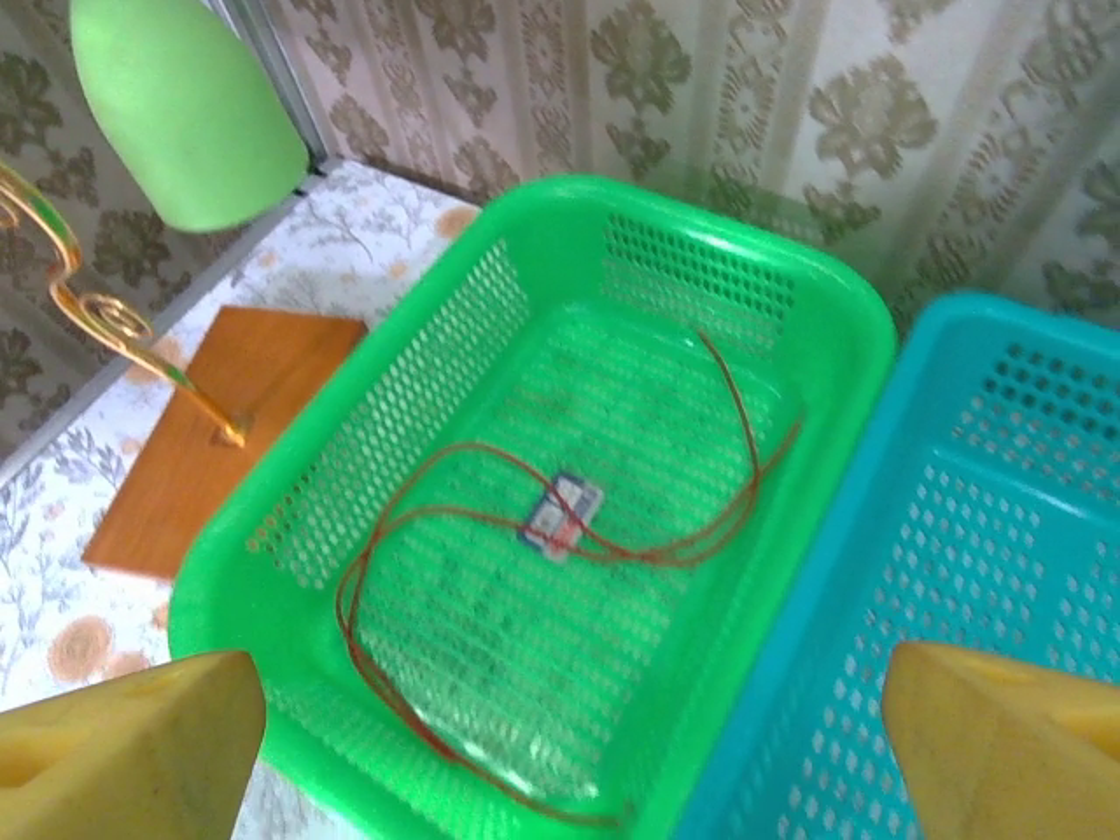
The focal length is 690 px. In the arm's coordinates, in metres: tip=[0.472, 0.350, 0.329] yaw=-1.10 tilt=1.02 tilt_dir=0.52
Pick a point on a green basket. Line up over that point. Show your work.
Green basket: pixel (585, 678)
Going straight down, the gripper lands at: (616, 811)
Offset right in the picture ≈ -0.013 m
Offset up in the picture ≈ 0.066 m
Picture right, in the arm's axes = (cos(yaw), sin(yaw)) = (cos(-1.10), sin(-1.10)) = (0.454, -0.891)
Picture up, in the arm's axes = (-sin(yaw), cos(yaw)) = (0.891, 0.454)
Move = offset right × picture right + offset up × picture up = -0.013 × (0.454, -0.891) + 0.066 × (0.891, 0.454) = (0.053, 0.042) m
Goal = tip + move = (0.472, 0.350) + (0.053, 0.042) = (0.525, 0.392) m
Length of the move = √(0.053² + 0.042²) = 0.068 m
Lined up to begin with (within 0.02 m)? 0.068 ≥ 0.02, so no
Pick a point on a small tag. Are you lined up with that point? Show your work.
Small tag: pixel (550, 529)
Going straight down, the gripper lands at: (616, 811)
Offset right in the picture ≈ -0.032 m
Offset up in the picture ≈ 0.154 m
Picture right, in the arm's axes = (cos(yaw), sin(yaw)) = (cos(-1.10), sin(-1.10)) = (0.454, -0.891)
Picture up, in the arm's axes = (-sin(yaw), cos(yaw)) = (0.891, 0.454)
Move = offset right × picture right + offset up × picture up = -0.032 × (0.454, -0.891) + 0.154 × (0.891, 0.454) = (0.123, 0.098) m
Goal = tip + move = (0.472, 0.350) + (0.123, 0.098) = (0.595, 0.448) m
Length of the move = √(0.123² + 0.098²) = 0.157 m
Lined up (within 0.02 m)? 0.157 ≥ 0.02, so no
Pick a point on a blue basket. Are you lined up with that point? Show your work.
Blue basket: pixel (970, 532)
Going straight down, the gripper lands at: (616, 811)
Offset right in the picture ≈ 0.220 m
Offset up in the picture ≈ 0.139 m
Picture right, in the arm's axes = (cos(yaw), sin(yaw)) = (cos(-1.10), sin(-1.10)) = (0.454, -0.891)
Picture up, in the arm's axes = (-sin(yaw), cos(yaw)) = (0.891, 0.454)
Move = offset right × picture right + offset up × picture up = 0.220 × (0.454, -0.891) + 0.139 × (0.891, 0.454) = (0.224, -0.133) m
Goal = tip + move = (0.472, 0.350) + (0.224, -0.133) = (0.696, 0.217) m
Length of the move = √(0.224² + (-0.133)²) = 0.261 m
Lined up (within 0.02 m)? 0.261 ≥ 0.02, so no
